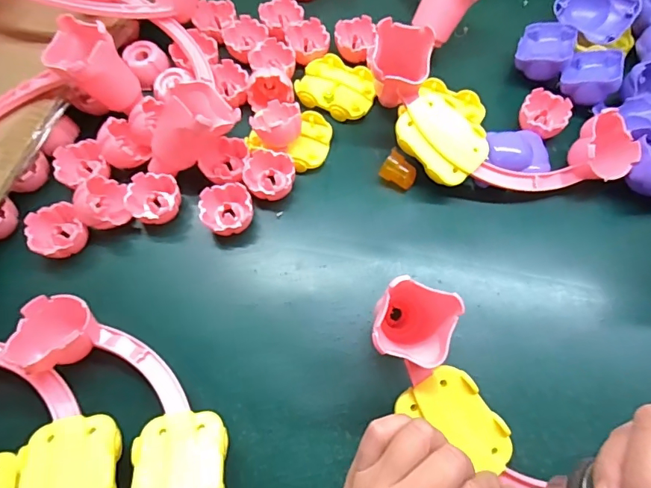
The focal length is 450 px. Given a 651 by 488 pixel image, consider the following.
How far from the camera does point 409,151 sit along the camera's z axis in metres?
0.430

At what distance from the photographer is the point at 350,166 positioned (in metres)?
0.468

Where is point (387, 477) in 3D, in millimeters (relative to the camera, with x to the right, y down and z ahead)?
(34, 128, 247)

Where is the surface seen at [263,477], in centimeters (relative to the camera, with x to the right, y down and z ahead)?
(-4.8, 18.4, 35.9)

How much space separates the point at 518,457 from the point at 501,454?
4.3 centimetres

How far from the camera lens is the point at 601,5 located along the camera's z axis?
1.682ft

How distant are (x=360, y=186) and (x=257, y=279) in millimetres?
139

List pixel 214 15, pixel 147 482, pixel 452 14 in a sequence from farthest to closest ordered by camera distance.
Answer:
1. pixel 214 15
2. pixel 452 14
3. pixel 147 482

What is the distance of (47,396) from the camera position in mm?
363

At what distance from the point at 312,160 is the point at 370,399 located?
9.36 inches

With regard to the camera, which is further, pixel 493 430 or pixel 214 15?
pixel 214 15

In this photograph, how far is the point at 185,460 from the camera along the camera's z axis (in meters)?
0.330

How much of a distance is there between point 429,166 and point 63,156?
36.2 centimetres

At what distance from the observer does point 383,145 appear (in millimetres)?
480

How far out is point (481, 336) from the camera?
0.394 m

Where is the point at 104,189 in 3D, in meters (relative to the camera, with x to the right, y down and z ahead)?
(-0.209, -0.052, 0.437)

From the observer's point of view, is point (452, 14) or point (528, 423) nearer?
point (528, 423)

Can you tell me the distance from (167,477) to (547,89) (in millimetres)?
518

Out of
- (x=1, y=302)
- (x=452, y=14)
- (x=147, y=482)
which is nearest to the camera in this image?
(x=147, y=482)

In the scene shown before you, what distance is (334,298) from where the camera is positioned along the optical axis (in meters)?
0.418

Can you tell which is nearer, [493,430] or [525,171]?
[493,430]

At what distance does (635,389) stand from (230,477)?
341mm

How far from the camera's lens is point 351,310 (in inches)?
16.26
